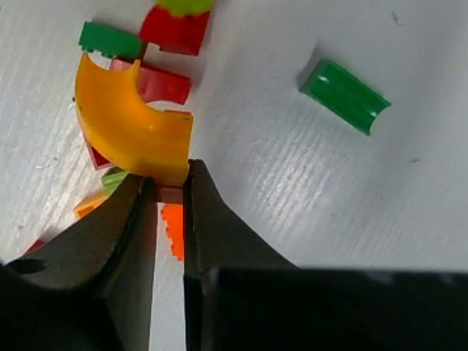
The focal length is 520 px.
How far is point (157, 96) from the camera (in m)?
0.199
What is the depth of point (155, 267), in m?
0.077
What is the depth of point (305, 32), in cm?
20.8
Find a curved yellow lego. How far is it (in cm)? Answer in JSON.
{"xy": [145, 141], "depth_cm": 12.7}
